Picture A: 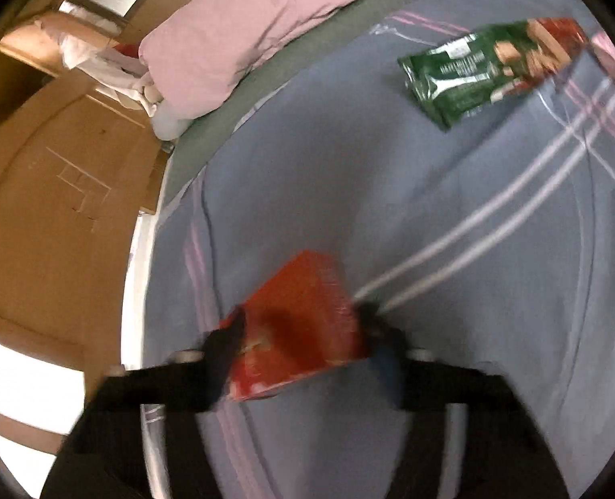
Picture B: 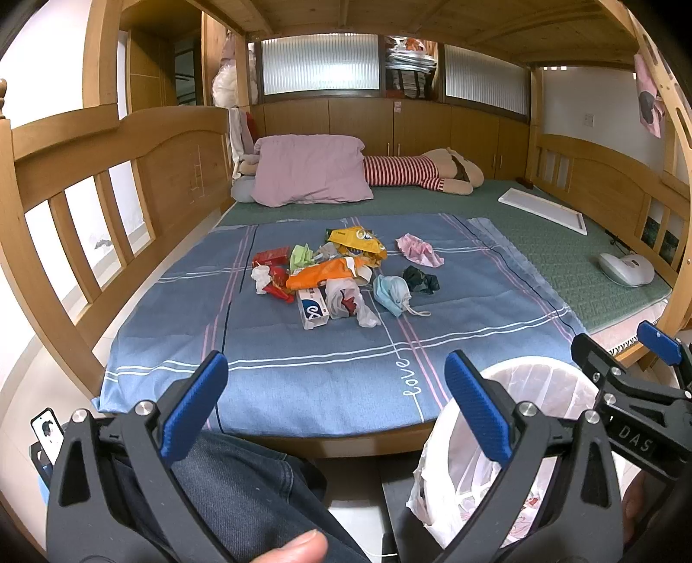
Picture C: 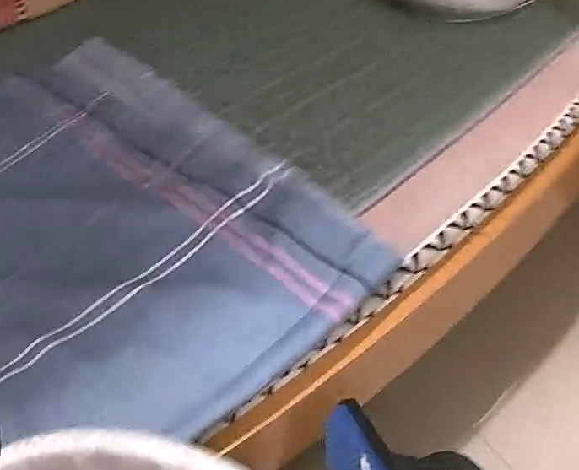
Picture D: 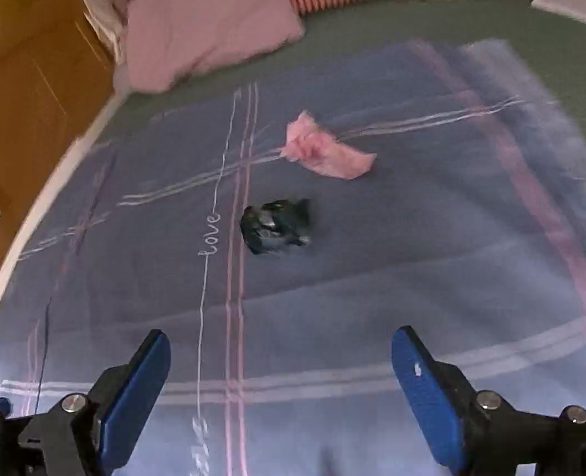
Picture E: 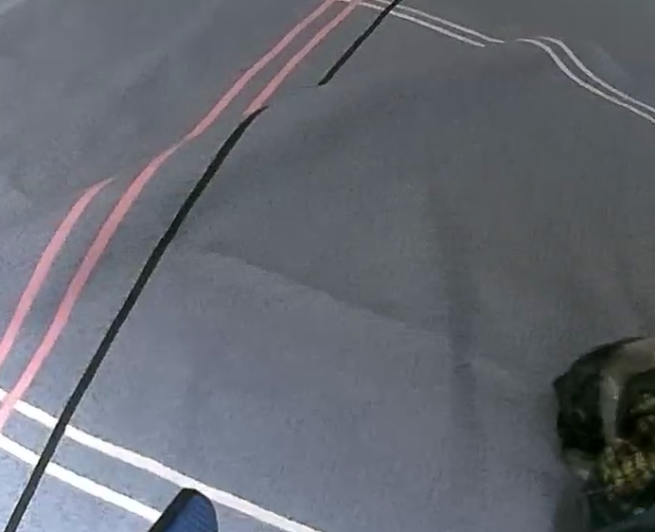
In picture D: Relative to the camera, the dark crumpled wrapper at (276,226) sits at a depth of 12.5 inches.
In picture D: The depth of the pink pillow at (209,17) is 29.3 inches.
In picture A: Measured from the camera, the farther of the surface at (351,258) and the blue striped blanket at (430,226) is the surface at (351,258).
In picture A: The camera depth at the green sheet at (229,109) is 13.7 inches.
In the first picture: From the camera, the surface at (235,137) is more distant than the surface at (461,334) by 7.5 inches.
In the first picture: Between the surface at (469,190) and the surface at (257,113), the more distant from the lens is the surface at (257,113).
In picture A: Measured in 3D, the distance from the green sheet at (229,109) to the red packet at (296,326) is 15.1 inches.
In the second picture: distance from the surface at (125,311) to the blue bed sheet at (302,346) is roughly 17.2 inches
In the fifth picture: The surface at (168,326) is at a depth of 7.5 inches.
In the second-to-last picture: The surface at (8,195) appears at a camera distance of 22.4 inches.
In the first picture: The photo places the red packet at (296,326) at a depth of 3.9 inches.
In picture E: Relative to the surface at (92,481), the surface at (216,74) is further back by 4.7 inches.
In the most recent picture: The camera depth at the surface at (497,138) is 10.7 inches.
